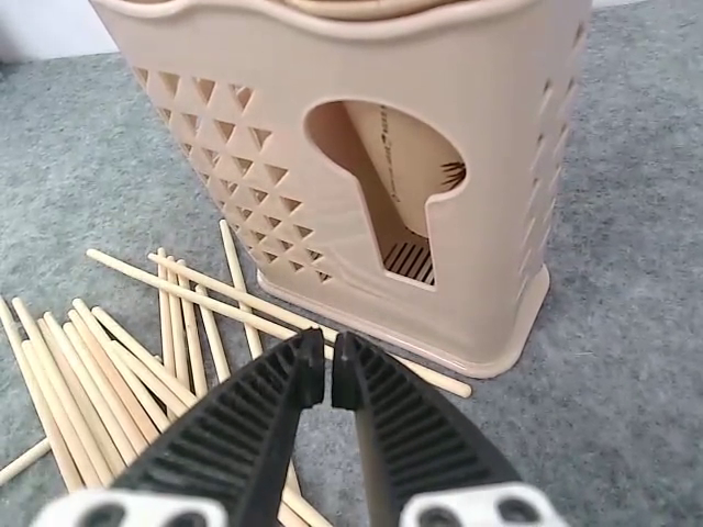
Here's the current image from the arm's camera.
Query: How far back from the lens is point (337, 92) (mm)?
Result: around 124 mm
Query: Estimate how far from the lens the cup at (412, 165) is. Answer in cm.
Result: around 14.3 cm
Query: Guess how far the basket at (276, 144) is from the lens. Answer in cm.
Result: around 15.7 cm
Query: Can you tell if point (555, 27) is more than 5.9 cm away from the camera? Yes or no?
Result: yes
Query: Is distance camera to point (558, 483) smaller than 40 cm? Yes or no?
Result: yes
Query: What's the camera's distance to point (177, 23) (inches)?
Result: around 5.3 in
